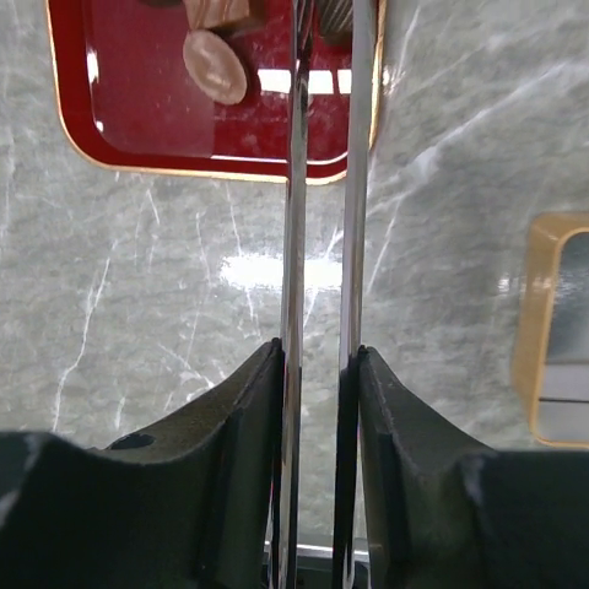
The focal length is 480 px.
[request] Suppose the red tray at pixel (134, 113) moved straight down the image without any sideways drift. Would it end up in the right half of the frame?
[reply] no
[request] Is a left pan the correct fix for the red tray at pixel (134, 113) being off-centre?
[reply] yes
